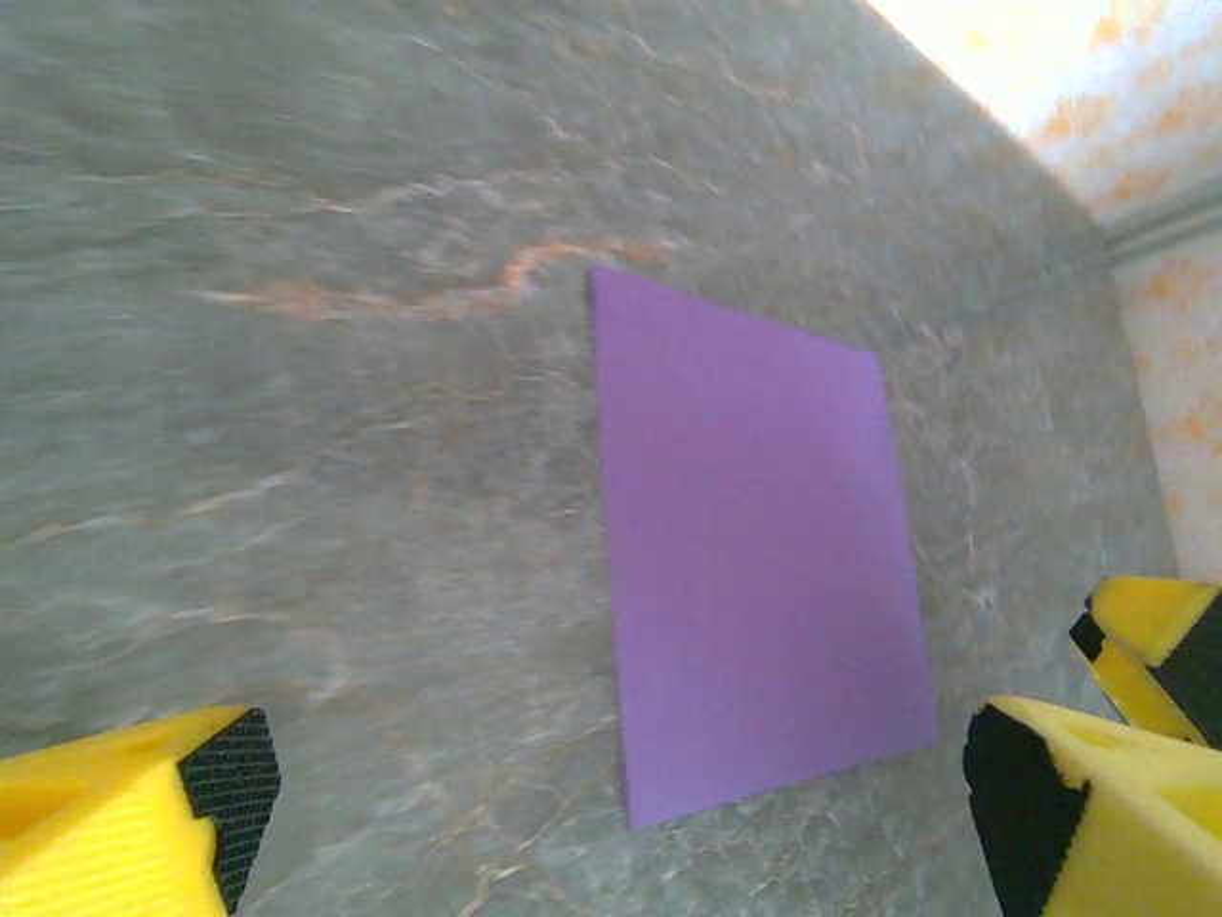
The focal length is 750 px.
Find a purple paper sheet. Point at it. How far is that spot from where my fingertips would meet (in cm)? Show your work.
Where the fingertips would meet: pixel (611, 738), depth ≈ 9.4 cm
Purple paper sheet: pixel (774, 667), depth ≈ 28.8 cm
Ahead = object depth - fingertip depth = 28.8 - 9.4 = 19.4 cm
Right of the fingertips ≈ 6.5 cm
Down from the fingertips ≈ 4.5 cm
Straight-line distance = √(ahead² + right² + down²) = √(19.4² + 6.5² + 4.5²) = 20.9 cm
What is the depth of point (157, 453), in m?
0.17
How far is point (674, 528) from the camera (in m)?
0.27
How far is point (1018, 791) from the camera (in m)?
0.08
